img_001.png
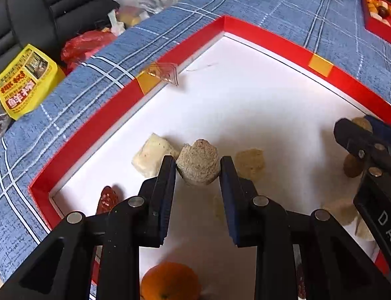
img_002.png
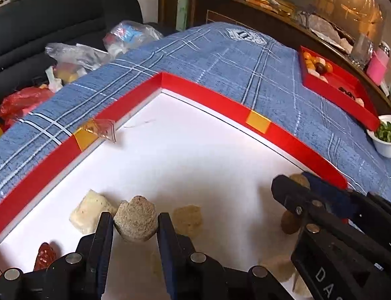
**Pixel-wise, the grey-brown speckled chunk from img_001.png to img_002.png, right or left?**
left

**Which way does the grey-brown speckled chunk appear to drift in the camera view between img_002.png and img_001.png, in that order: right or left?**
right

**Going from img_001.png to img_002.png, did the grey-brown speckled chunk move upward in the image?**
no

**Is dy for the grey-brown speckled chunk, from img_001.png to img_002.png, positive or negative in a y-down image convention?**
positive

